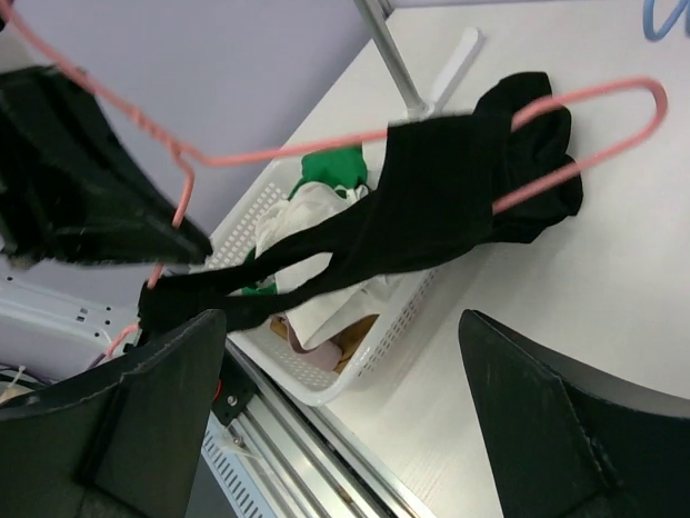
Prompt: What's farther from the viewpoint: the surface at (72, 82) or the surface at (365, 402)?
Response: surface at (365, 402)

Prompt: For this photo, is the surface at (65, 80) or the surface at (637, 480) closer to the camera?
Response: surface at (637, 480)

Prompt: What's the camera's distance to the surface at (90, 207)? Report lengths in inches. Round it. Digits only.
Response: 9

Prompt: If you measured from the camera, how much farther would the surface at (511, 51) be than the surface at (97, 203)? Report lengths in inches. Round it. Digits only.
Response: 17

